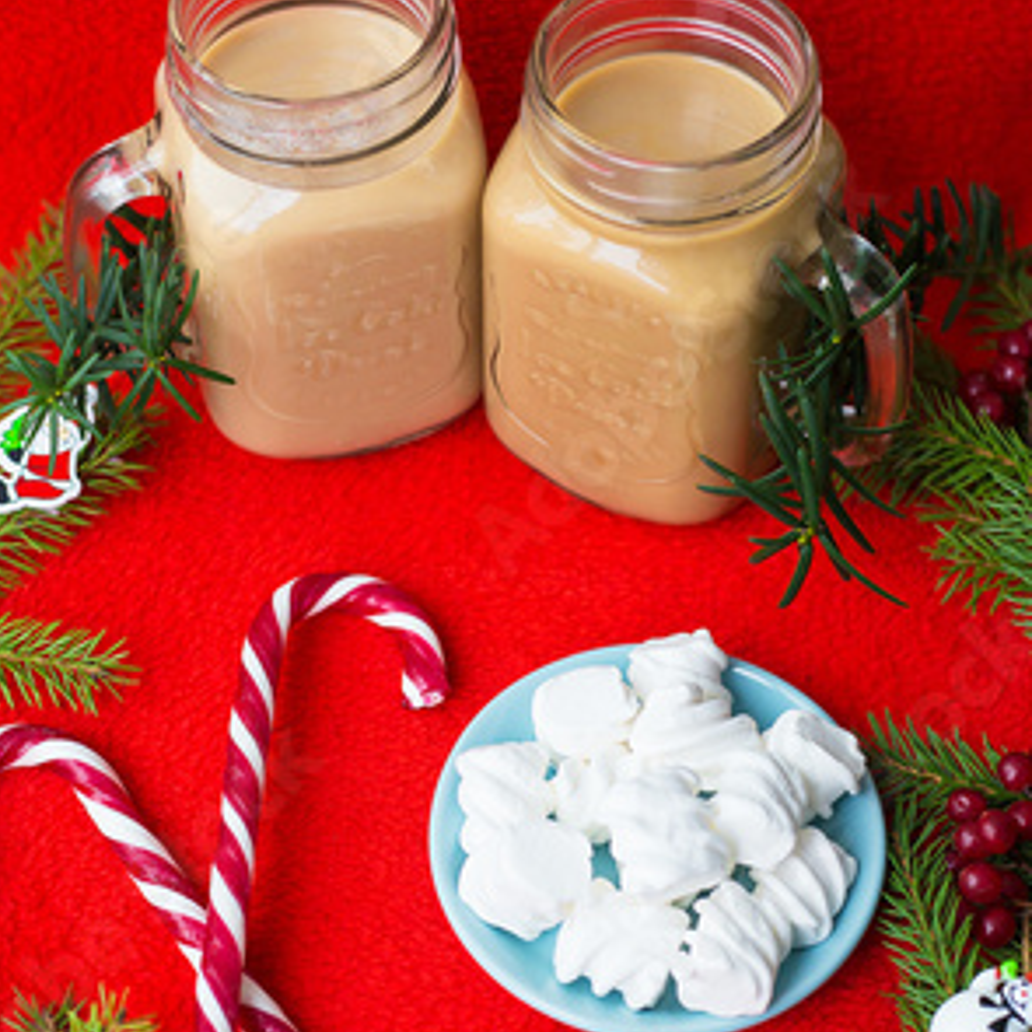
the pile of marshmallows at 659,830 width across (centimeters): 9.2
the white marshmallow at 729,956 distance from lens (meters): 0.621
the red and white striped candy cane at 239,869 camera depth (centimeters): 65.4
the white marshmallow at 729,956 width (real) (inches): 1.1
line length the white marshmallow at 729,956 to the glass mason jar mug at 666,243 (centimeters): 16.5
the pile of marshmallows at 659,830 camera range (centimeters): 63.0
